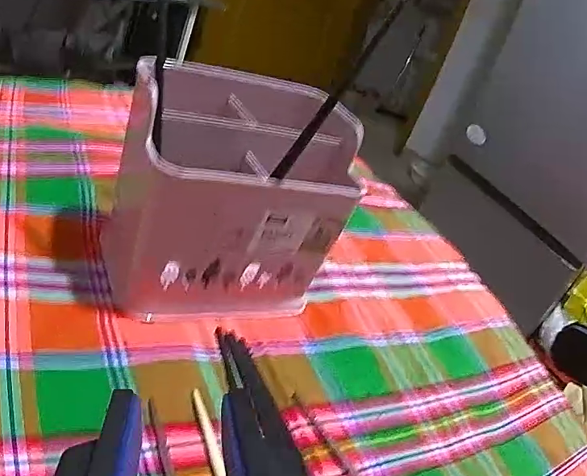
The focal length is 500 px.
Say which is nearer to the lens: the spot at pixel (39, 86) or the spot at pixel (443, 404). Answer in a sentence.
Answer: The spot at pixel (443, 404) is in front.
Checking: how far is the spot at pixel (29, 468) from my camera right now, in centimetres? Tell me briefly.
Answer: 19.4 centimetres or so.
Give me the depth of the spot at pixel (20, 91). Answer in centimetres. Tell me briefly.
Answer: About 52.6 centimetres.
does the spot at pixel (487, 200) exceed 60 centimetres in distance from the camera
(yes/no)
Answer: Yes.
